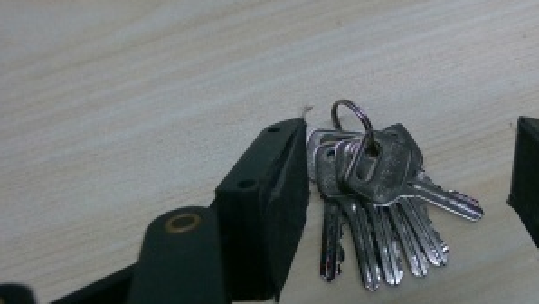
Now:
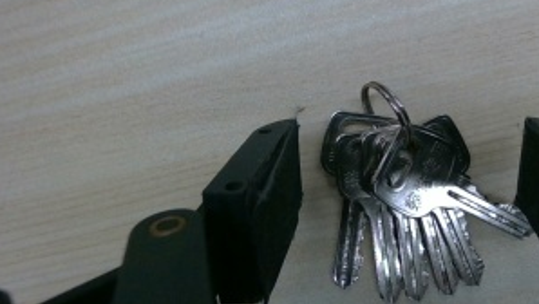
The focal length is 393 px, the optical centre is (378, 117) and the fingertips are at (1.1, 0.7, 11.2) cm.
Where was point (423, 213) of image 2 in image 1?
[389, 203]
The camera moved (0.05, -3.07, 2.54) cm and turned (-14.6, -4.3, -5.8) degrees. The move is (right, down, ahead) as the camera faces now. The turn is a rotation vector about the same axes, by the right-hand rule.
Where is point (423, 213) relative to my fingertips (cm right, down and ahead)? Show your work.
Match in image 1: (389, 203)
Lens distortion: small
Corrected for the turn = (389, 203) rotated by (14.6, 4.3, 5.8) degrees = (415, 104)
Parallax in y = 104 - 213 = -109 px
Pixels from centre = 104 - 117 = -13 px
Depth = (focal length * move down - pixels from centre * move ahead) / parallax = (393 * (-3.07) - (-13) * 2.54) / (-109) = (-1206.51 - (-33.02)) / (-109) = -1173.49 / (-109) = 10.8 cm
Right of the camera = (x - centre x) * depth / focal length = (423 - 378) * 10.8 / 393 = 1.2 cm
Down from the camera = (y - centre y) * depth / focal length = (213 - 117) * 10.8 / 393 = 2.6 cm
Offset = (right, down, depth) - fingertips = (1.2, 2.6, 10.8) - (1.1, 0.7, 11.2) = (0.1, 1.9, -0.4) cm
Between the fingers? maybe
